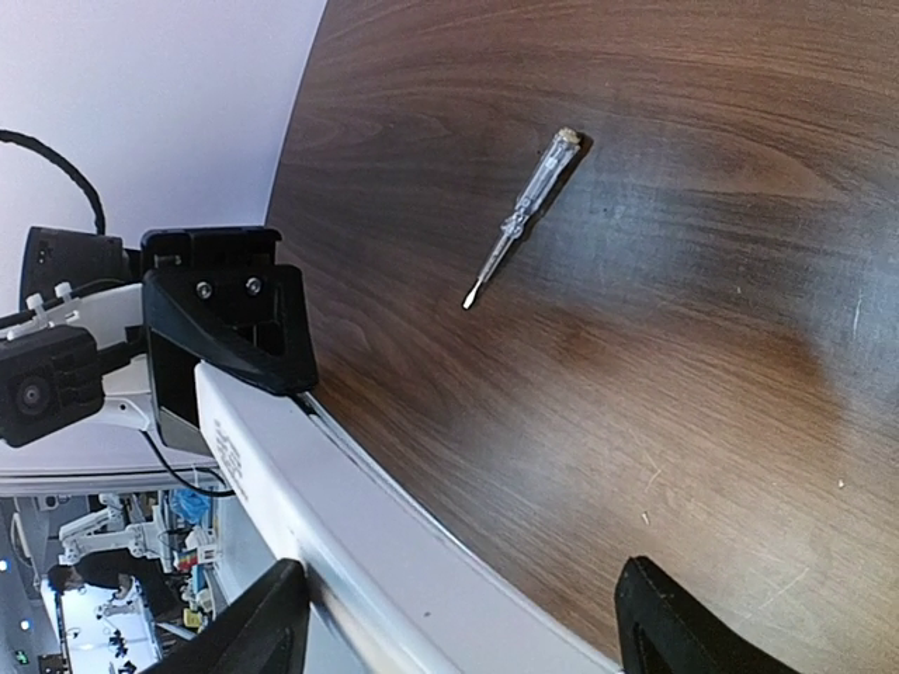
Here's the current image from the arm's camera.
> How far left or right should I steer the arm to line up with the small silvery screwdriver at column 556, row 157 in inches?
right: 2.2 inches
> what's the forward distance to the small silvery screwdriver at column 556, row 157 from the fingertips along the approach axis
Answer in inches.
about 8.3 inches
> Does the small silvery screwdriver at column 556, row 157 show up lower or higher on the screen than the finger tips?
higher
